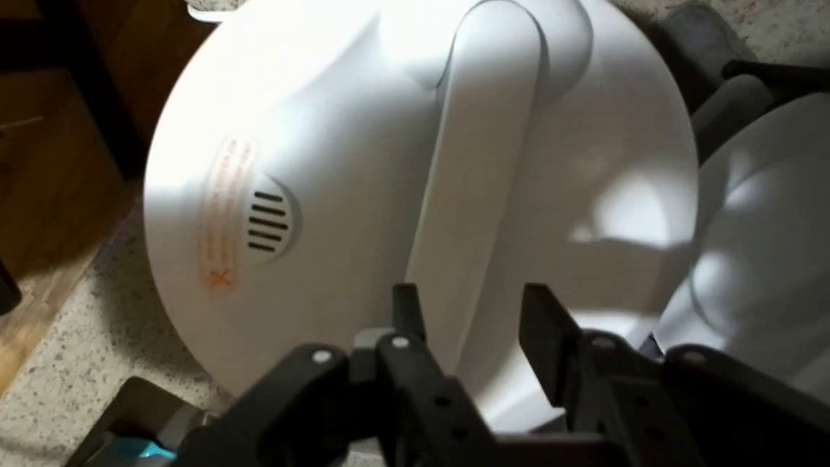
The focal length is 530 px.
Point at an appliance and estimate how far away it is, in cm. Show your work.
Position in the image: (390, 168)
Edges: (145, 216), (695, 216)
Size in the image = 695 - 145 = 550 px
True size ≈ 24.1 cm
Depth = focal length * true size / size in the image = 530 * 24.1 / 550 = 23.2 cm
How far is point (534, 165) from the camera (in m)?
0.22
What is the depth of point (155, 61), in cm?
126.1
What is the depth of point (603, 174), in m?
0.22
